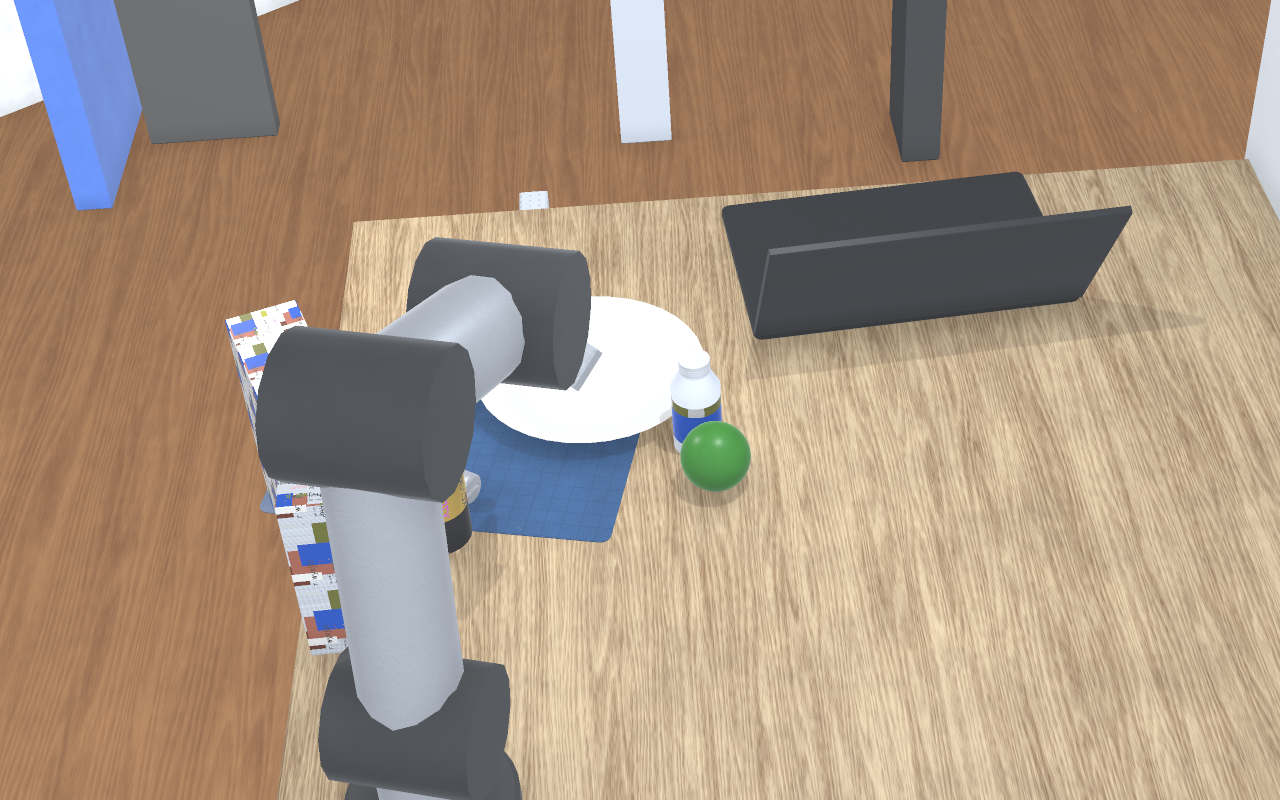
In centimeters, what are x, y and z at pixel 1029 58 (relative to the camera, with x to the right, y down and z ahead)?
(81.0, -71.0, 402.1)

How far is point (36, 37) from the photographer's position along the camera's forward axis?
3.55m

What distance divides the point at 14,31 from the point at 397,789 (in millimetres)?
2985

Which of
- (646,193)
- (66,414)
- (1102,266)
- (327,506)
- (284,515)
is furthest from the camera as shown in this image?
(646,193)

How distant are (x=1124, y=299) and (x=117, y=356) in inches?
79.54

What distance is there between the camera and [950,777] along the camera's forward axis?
1558 millimetres

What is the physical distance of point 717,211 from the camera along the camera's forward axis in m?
2.18

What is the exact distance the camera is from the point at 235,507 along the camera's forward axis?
311.8 cm

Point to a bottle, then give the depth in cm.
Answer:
[694, 394], 181.9 cm

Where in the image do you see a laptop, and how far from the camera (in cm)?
(914, 259), 184.9 cm

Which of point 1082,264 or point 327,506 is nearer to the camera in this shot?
point 327,506

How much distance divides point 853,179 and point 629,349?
1.82m

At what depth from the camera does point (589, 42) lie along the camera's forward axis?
418.0cm

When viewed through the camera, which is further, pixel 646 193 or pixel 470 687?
pixel 646 193

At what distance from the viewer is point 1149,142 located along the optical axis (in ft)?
12.33

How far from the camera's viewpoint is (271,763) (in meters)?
2.71

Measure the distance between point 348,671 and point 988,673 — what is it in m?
0.55

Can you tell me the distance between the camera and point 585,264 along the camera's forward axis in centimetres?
150.2

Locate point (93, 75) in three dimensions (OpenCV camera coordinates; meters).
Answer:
(-1.053, -0.625, 3.726)
